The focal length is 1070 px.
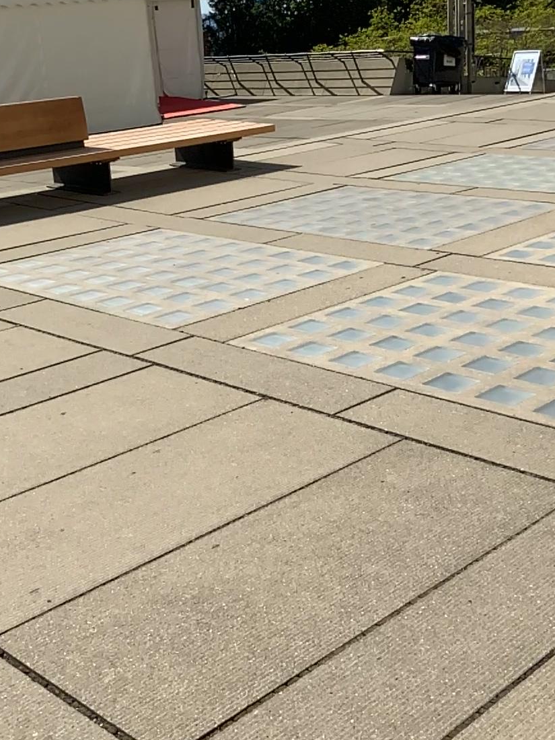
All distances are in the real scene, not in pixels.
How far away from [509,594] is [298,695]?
0.70 metres

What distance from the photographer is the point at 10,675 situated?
2649 mm

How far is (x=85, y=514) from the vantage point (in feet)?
11.5

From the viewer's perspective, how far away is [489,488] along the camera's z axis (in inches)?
138

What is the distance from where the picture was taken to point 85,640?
2.77 meters

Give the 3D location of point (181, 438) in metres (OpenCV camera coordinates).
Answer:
(-0.36, 0.26, 4.09)

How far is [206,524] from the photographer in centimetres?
338

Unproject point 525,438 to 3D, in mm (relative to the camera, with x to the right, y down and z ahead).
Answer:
(907, 251, 3904)

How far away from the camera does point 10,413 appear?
454 cm

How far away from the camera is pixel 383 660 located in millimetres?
2591

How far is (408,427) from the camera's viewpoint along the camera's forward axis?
4117 millimetres

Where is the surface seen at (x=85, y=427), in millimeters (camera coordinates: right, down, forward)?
(-754, 230, 4254)

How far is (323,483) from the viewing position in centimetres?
362
